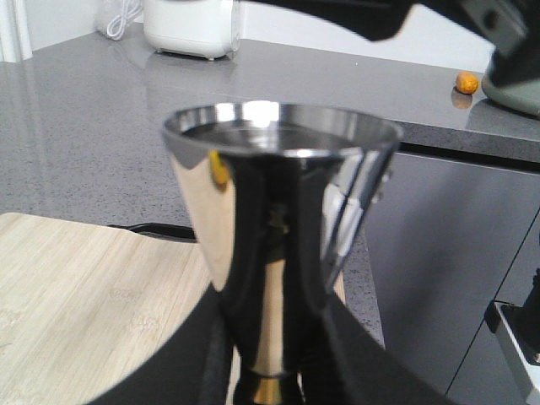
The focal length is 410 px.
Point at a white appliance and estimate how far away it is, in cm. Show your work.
Position in the image: (192, 27)
Opposite edges: (143, 30), (240, 30)
Apparent span = 240 − 143 = 97 px
Physical span ≈ 21.5 cm
Distance = focal length × physical span / apparent span = 410 × 21.5 / 97 = 90.9 cm
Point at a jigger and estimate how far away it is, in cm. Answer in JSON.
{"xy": [278, 245], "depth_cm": 7.0}
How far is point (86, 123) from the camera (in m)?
0.564
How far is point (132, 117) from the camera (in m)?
0.602
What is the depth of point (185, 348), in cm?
7.3
